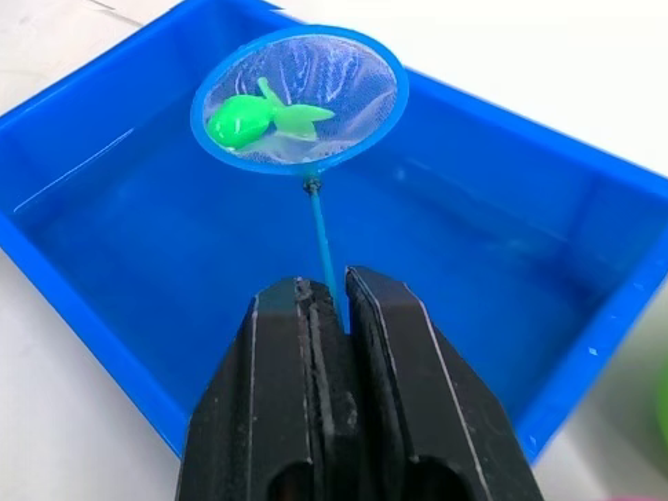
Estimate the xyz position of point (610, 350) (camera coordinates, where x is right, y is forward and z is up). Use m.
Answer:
(0.089, 0.177, -0.032)

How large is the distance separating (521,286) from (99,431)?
0.657ft

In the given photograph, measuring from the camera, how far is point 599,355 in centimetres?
17.6

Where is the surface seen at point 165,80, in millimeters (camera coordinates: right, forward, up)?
(-104, 328, 105)

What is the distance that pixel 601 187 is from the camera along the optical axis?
221mm

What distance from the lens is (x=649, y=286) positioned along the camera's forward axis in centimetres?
19.0

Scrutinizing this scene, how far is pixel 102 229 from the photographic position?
0.972 feet

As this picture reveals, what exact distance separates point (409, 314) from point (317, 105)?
0.422 feet

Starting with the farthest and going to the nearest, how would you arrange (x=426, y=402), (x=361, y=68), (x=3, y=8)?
(x=3, y=8)
(x=361, y=68)
(x=426, y=402)

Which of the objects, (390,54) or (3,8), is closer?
(390,54)

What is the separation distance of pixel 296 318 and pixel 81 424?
0.700 feet

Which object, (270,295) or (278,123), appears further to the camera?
(278,123)

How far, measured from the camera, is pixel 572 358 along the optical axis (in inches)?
6.93

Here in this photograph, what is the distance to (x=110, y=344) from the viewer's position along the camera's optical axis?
19.6 cm

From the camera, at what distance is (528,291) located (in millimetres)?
244

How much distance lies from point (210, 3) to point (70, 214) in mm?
152

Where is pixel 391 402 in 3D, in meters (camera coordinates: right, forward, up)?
(0.007, 0.062, -0.017)

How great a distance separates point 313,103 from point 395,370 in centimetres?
13.9

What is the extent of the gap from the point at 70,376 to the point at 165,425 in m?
0.11

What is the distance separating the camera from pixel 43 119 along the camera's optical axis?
0.28 m

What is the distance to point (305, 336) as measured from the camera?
0.07 meters

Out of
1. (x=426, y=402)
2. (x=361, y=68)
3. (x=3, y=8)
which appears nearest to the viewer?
(x=426, y=402)

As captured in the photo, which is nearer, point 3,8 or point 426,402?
point 426,402
